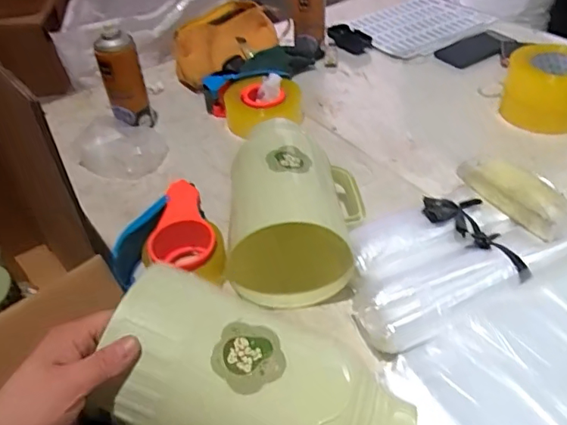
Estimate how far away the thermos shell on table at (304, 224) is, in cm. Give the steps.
Endpoints: (290, 120), (290, 308)
Actual size ≈ 23.8 cm
Size in the image = 308 - 120 = 188 px
Focal length ≈ 520 px
Distance = focal length · actual size / size in the image = 520 · 23.8 / 188 = 65.8 cm
